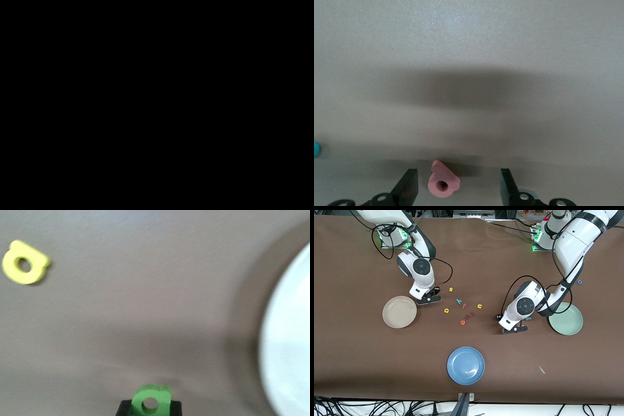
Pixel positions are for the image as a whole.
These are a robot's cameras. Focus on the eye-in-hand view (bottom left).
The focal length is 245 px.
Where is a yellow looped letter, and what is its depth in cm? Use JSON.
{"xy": [24, 262], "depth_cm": 16.9}
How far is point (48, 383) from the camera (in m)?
0.19
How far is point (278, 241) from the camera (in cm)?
18.7
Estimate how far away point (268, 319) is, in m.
0.17
